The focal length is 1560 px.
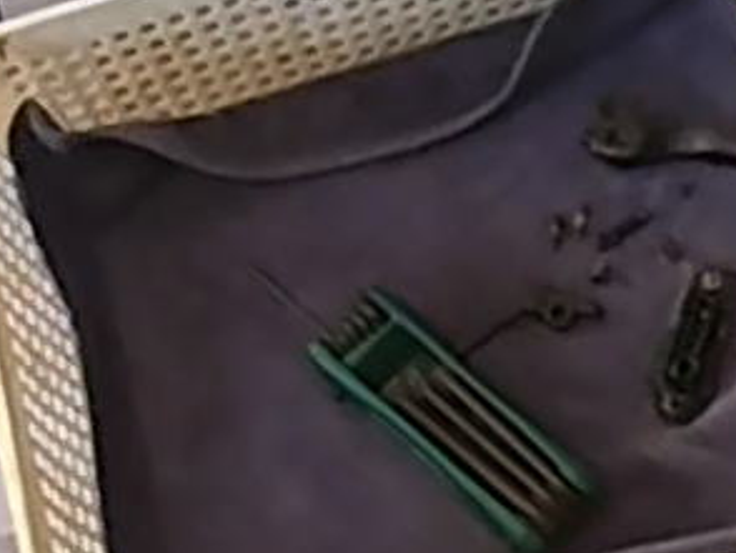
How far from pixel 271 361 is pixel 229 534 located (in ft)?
0.20

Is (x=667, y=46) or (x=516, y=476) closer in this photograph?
(x=516, y=476)

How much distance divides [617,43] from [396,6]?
0.273ft

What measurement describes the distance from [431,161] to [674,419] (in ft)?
0.43

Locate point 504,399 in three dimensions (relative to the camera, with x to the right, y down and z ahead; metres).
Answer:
(0.046, 0.041, 0.527)

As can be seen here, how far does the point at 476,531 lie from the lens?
20.20 inches

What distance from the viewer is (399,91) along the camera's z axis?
58.3cm

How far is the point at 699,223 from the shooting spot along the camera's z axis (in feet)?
1.80

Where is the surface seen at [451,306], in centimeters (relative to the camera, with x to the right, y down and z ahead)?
(3.0, 1.1, 54.9)

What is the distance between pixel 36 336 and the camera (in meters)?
0.53

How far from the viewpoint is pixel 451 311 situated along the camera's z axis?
548 mm

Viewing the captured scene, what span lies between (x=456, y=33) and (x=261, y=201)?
0.317ft

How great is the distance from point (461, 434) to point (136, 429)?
112 mm

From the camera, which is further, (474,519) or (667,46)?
(667,46)

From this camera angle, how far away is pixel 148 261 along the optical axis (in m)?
0.57

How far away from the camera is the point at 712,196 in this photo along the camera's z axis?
1.812 feet

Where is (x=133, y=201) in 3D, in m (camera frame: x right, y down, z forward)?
(-0.086, -0.028, 0.584)

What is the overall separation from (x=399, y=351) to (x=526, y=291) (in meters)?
0.05

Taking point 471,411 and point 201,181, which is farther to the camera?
point 201,181

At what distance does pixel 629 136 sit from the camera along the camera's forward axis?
55.6 cm

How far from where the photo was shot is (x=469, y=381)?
1.722 feet
